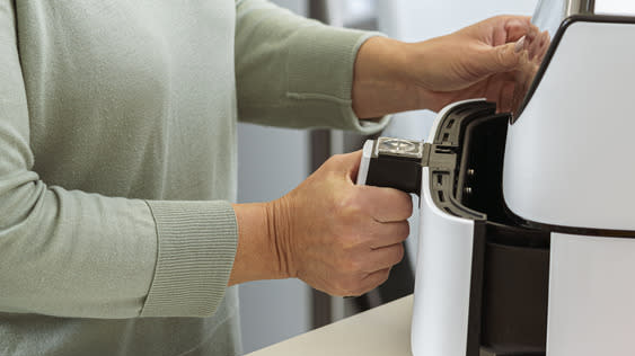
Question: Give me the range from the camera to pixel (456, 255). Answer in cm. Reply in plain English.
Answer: It's roughly 85.6 centimetres from the lens.

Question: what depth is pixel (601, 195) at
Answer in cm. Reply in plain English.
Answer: It's 83.3 centimetres away.

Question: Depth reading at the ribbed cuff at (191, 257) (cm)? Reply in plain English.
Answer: 93.3 centimetres, roughly.

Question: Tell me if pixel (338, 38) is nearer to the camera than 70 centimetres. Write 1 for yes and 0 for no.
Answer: 0

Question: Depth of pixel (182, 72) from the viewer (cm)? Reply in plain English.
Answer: Pixel (182, 72) sits about 108.5 centimetres away.

